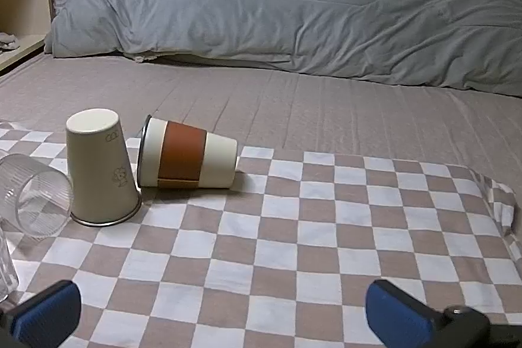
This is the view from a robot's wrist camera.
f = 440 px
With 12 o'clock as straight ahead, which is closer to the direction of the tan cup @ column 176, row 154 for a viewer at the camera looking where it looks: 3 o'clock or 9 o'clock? 9 o'clock
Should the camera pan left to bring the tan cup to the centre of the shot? Yes
